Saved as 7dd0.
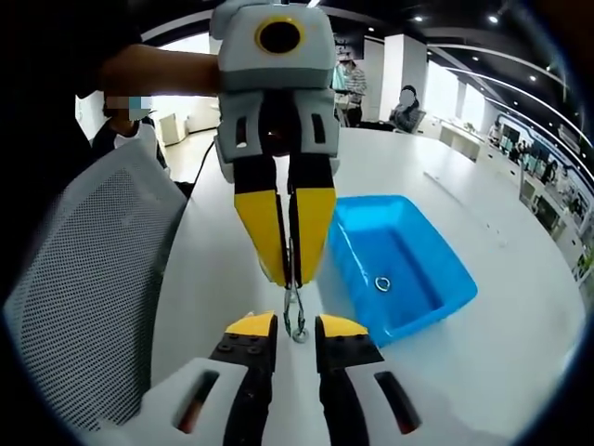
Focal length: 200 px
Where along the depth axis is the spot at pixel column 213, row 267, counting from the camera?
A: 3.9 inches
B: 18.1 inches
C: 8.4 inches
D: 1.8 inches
C

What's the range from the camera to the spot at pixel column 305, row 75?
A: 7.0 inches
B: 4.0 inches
B

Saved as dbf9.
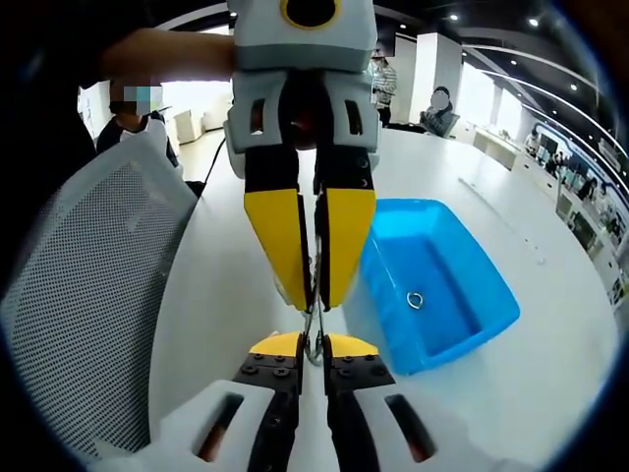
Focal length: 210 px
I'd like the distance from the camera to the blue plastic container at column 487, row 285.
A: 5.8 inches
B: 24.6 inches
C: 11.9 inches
A

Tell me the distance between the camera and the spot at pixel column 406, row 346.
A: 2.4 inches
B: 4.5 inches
B

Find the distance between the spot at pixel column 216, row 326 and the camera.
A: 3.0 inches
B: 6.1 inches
B

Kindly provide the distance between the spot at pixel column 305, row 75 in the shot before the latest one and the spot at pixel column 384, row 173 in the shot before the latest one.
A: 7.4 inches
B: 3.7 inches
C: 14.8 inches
C

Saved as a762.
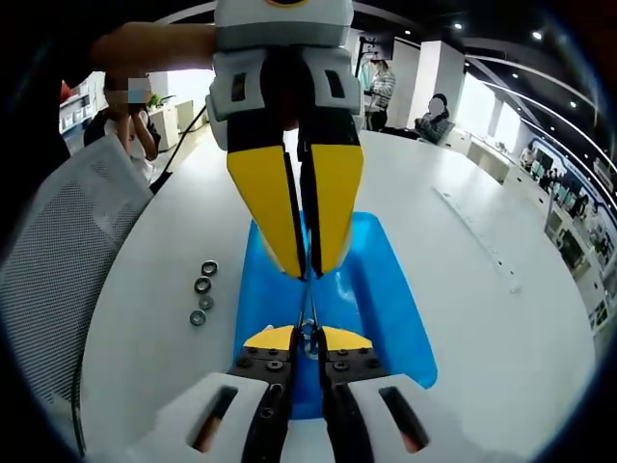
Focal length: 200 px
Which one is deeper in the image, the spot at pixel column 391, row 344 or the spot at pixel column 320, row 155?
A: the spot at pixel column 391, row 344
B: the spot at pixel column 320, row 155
A

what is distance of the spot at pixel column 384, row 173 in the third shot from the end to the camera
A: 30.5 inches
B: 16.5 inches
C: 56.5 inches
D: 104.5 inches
B

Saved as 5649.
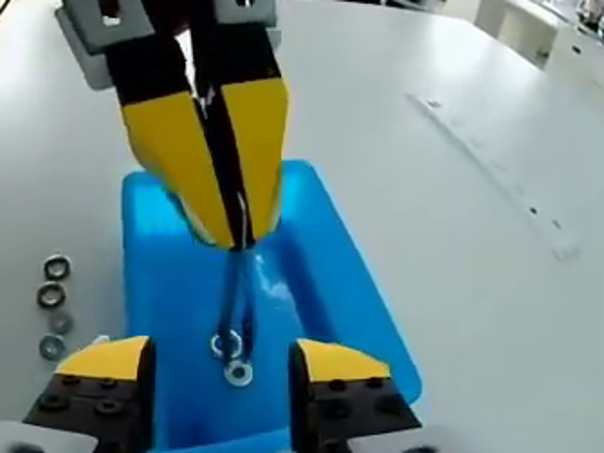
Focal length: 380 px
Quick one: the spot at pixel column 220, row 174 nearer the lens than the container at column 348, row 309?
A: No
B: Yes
B

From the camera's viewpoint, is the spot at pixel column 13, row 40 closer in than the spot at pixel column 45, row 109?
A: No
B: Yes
A

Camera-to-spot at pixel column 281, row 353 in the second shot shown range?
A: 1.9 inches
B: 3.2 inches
B

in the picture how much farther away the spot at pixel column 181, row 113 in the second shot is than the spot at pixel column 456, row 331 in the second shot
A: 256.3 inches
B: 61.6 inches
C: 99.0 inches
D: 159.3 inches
C

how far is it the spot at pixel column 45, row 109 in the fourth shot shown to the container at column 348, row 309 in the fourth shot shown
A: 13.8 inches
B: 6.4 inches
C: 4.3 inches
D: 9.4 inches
A

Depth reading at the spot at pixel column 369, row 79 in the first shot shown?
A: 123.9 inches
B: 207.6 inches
A

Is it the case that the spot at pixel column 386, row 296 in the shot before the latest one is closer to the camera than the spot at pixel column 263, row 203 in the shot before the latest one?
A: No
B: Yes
A

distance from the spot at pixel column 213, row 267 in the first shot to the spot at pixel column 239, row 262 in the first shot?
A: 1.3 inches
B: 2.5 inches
A

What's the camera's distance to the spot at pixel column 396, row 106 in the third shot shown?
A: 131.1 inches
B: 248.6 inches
A

